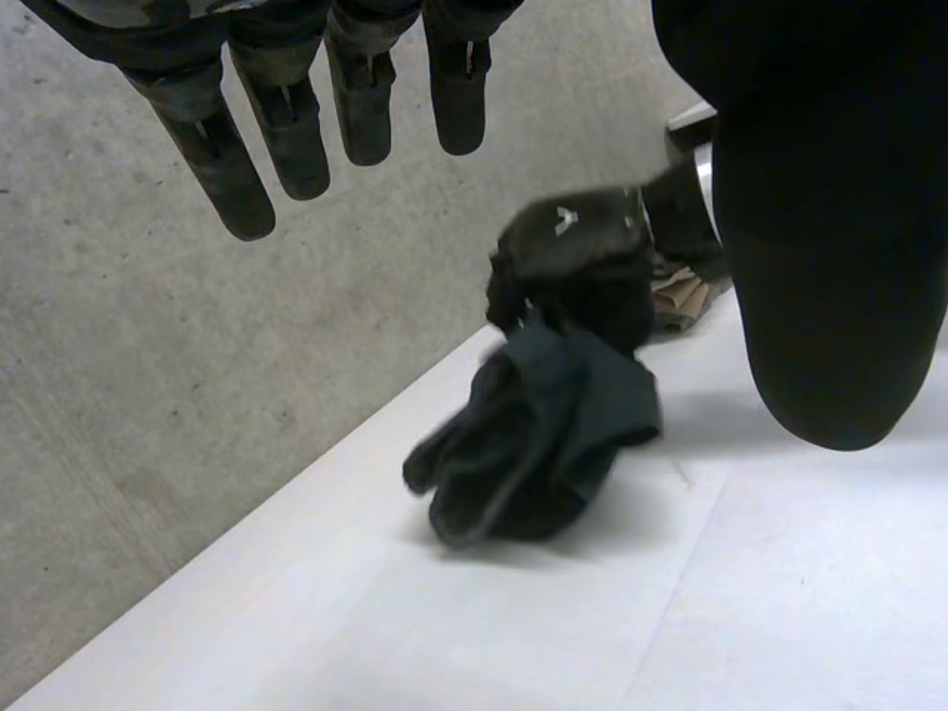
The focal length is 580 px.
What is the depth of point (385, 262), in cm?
90.1
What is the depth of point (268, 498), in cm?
73.7
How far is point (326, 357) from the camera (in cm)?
81.5
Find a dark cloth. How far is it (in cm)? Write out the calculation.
Location: (522, 459)
Edge pixels: (439, 535), (615, 351)
Apparent span = √((615 − 439)² + (535 − 351)²) = 255 px
True span ≈ 19.3 cm
Depth = focal length × true span ÷ apparent span = 580 × 19.3 ÷ 255 = 43.9 cm
